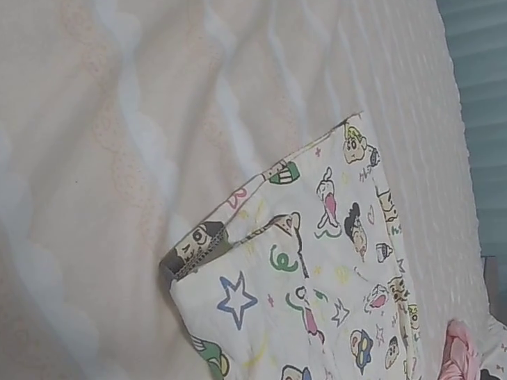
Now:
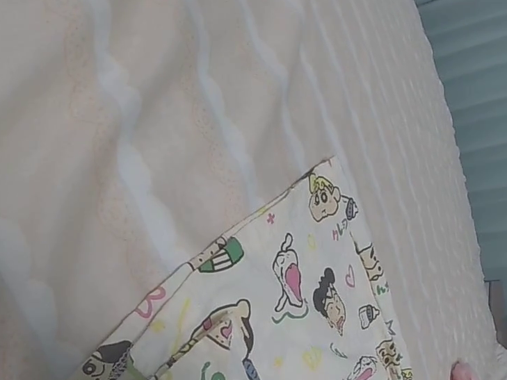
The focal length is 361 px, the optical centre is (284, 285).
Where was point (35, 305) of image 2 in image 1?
[163, 182]
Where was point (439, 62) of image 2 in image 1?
[450, 41]
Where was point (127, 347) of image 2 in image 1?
[221, 226]
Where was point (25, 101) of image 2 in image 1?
[160, 31]
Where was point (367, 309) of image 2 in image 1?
[383, 247]
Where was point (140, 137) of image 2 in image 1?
[232, 73]
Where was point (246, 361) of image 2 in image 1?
[299, 255]
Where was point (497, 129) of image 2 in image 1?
[502, 109]
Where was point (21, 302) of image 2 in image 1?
[154, 177]
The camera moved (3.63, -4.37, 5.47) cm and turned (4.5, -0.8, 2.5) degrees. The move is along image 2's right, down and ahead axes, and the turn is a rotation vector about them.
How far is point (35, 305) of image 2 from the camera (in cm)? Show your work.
Same point in image 1: (163, 182)
Lens distortion: too large to triangulate
Depth by eye ≈ 12.3 cm
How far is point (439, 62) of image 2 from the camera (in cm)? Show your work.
Same point in image 1: (450, 41)
Lens distortion: too large to triangulate
Depth by eye ≈ 112.4 cm
